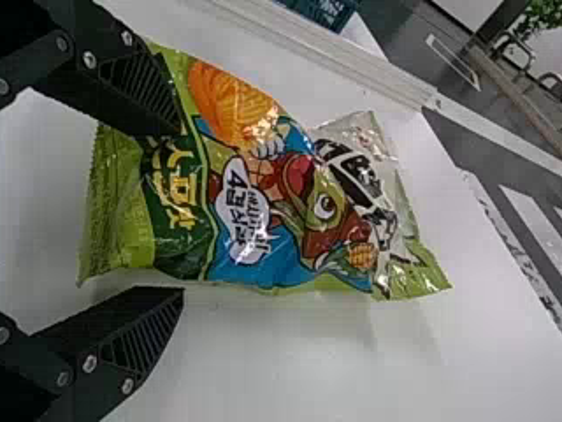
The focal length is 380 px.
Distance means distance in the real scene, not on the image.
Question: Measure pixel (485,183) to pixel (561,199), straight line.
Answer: 1.67 metres

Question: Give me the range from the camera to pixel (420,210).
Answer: 0.41 metres

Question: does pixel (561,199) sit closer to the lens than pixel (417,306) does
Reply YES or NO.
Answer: NO

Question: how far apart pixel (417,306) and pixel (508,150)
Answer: 4.39 metres

